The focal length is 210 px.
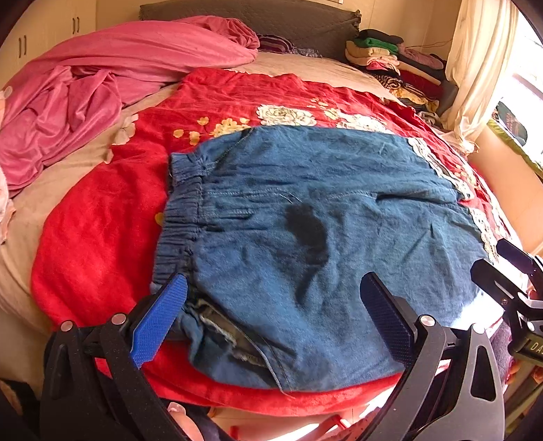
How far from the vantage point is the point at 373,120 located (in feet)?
1.433

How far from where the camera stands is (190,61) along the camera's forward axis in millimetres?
512

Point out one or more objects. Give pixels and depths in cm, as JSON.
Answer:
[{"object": "pants", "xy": [327, 244], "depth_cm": 18.0}]

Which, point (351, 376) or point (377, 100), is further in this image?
point (377, 100)

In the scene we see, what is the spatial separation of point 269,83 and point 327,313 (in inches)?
23.36

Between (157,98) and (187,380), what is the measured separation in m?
0.621

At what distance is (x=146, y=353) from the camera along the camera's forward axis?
6.2 centimetres

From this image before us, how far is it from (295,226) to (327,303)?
0.243ft

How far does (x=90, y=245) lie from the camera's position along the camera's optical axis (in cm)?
15.7

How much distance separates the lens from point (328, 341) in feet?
0.471

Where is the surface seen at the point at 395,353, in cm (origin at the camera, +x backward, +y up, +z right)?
(-6.6, -5.6, 5.2)

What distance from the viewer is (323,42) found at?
1.450 metres

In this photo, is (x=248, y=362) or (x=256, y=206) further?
(x=256, y=206)

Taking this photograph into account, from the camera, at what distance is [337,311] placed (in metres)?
0.159

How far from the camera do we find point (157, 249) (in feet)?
0.516

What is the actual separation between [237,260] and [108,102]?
0.467 meters

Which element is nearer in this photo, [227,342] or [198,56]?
[227,342]

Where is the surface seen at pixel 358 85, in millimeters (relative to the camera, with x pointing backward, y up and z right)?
(-826, 651, 422)
